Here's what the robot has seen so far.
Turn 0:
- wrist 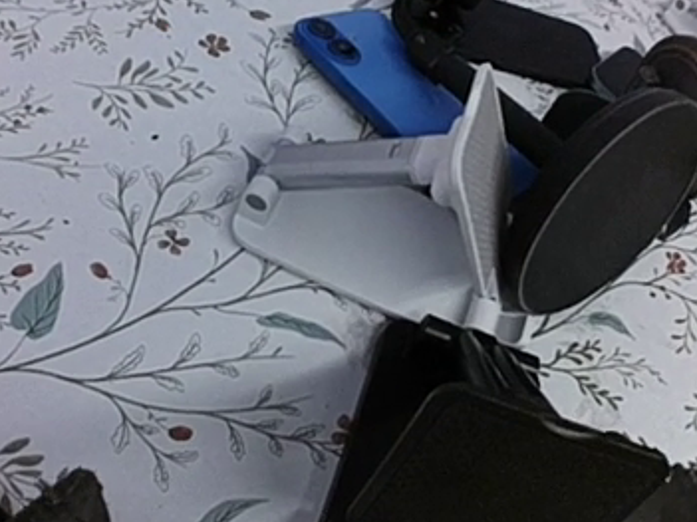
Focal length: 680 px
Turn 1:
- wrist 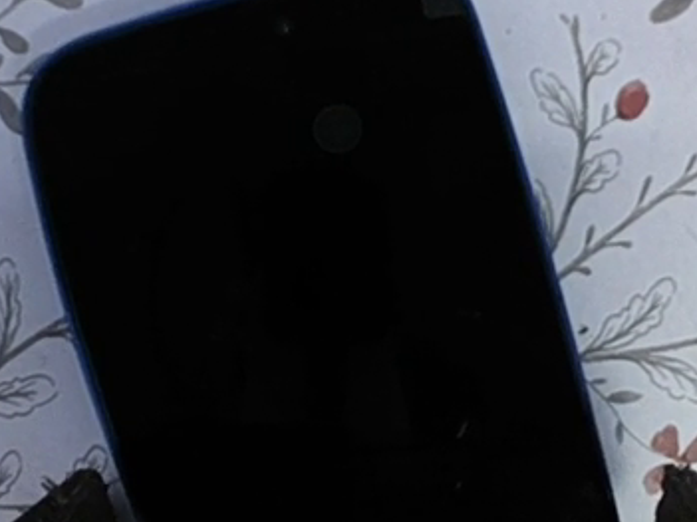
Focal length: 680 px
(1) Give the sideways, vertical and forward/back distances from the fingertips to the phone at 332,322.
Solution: Left: 0.8 centimetres, up: 2.6 centimetres, forward: 1.6 centimetres.
